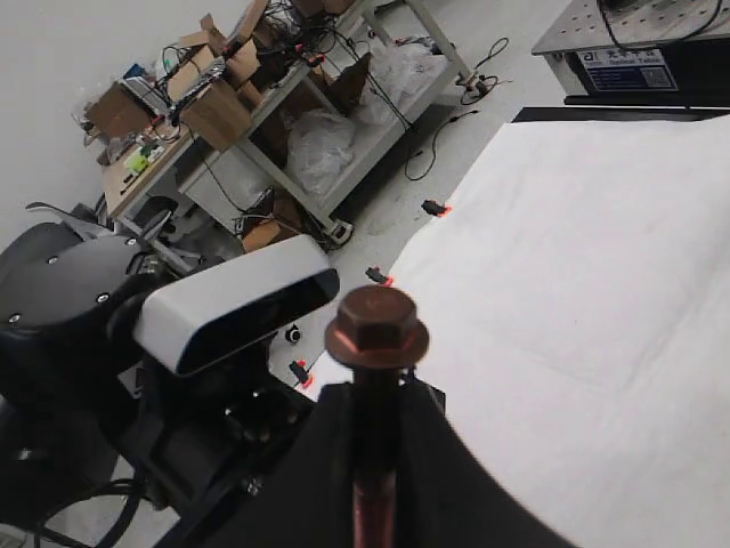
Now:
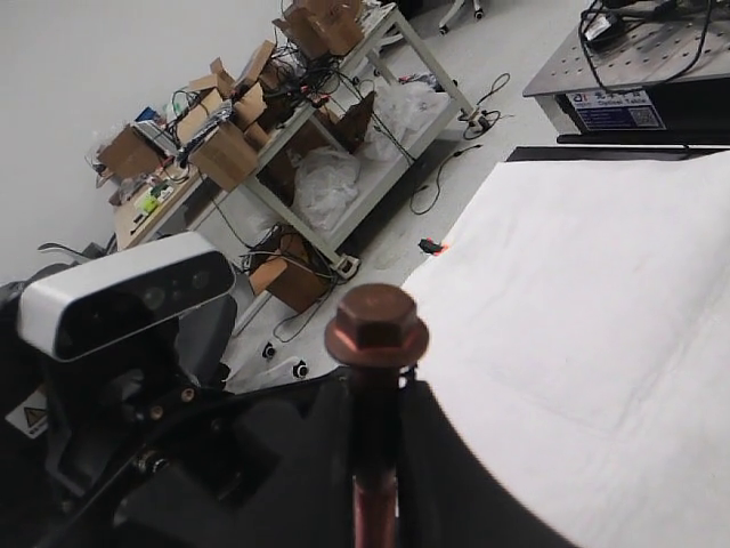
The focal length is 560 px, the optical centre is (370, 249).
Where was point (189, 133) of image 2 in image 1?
[180, 90]
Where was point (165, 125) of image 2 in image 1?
[155, 82]
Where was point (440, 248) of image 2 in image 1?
[444, 209]
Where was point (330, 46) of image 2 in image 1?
[325, 3]
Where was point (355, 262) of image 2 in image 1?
[348, 227]
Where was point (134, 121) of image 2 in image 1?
[121, 78]
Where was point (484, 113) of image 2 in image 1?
[481, 78]
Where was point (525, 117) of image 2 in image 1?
[523, 82]
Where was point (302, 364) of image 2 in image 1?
[295, 329]
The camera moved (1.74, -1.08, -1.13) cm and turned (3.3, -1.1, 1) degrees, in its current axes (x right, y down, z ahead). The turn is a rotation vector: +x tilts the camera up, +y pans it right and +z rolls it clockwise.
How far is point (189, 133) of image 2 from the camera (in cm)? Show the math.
Same point in image 1: (180, 90)
Lens distortion: small
Corrected for the turn = (180, 90) rotated by (-3.3, 1.1, -1) degrees = (192, 128)
Shift in y = 128 - 133 = -5 px, too small to triangulate
Depth ≈ 270.1 cm
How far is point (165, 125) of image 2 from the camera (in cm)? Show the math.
Same point in image 1: (155, 82)
Lens distortion: small
Corrected for the turn = (155, 82) rotated by (-3.3, 1.1, -1) degrees = (168, 121)
Shift in y = 121 - 125 = -4 px, too small to triangulate
Depth ≈ 335.2 cm
